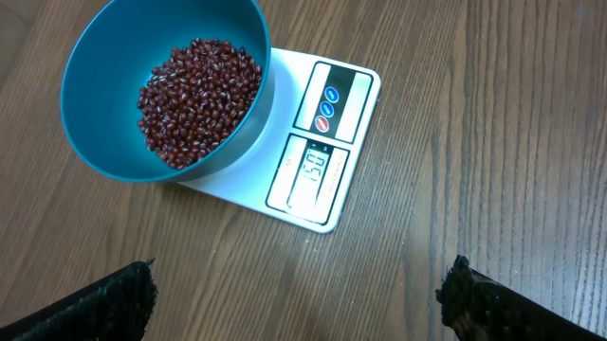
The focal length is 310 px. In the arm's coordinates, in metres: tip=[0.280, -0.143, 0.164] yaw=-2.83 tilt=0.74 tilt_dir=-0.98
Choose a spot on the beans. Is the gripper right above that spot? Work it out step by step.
Beans: pixel (198, 95)
Going straight down, the gripper lands at: (351, 261)
Offset right in the image: about -0.116 m
Offset up in the image: about 0.132 m
Image right, in the arm's axes = (cos(yaw), sin(yaw)) = (cos(-2.83), sin(-2.83)) = (-0.952, -0.307)
Image up, in the arm's axes = (-sin(yaw), cos(yaw)) = (0.307, -0.952)
Move = offset right * image right + offset up * image up = -0.116 * (-0.952, -0.307) + 0.132 * (0.307, -0.952) = (0.151, -0.090) m
Goal = tip + move = (0.280, -0.143) + (0.151, -0.090) = (0.431, -0.233) m
Distance to move = sqrt(0.151^2 + (-0.090)^2) = 0.176 m
Lined up (within 0.02 m)? 0.176 >= 0.02, so no
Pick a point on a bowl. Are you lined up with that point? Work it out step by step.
Bowl: pixel (124, 47)
Going straight down, the gripper lands at: (351, 261)
Offset right in the image: about -0.184 m
Offset up in the image: about 0.176 m
Image right, in the arm's axes = (cos(yaw), sin(yaw)) = (cos(-2.83), sin(-2.83)) = (-0.952, -0.307)
Image up, in the arm's axes = (-sin(yaw), cos(yaw)) = (0.307, -0.952)
Move = offset right * image right + offset up * image up = -0.184 * (-0.952, -0.307) + 0.176 * (0.307, -0.952) = (0.229, -0.111) m
Goal = tip + move = (0.280, -0.143) + (0.229, -0.111) = (0.509, -0.254) m
Distance to move = sqrt(0.229^2 + (-0.111)^2) = 0.254 m
Lined up (within 0.02 m)? 0.254 >= 0.02, so no
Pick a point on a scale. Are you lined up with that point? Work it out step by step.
Scale: pixel (287, 82)
Going straight down, the gripper lands at: (351, 261)
Offset right in the image: about -0.052 m
Offset up in the image: about 0.158 m
Image right, in the arm's axes = (cos(yaw), sin(yaw)) = (cos(-2.83), sin(-2.83)) = (-0.952, -0.307)
Image up, in the arm's axes = (-sin(yaw), cos(yaw)) = (0.307, -0.952)
Move = offset right * image right + offset up * image up = -0.052 * (-0.952, -0.307) + 0.158 * (0.307, -0.952) = (0.098, -0.134) m
Goal = tip + move = (0.280, -0.143) + (0.098, -0.134) = (0.378, -0.277) m
Distance to move = sqrt(0.098^2 + (-0.134)^2) = 0.166 m
Lined up (within 0.02 m)? 0.166 >= 0.02, so no
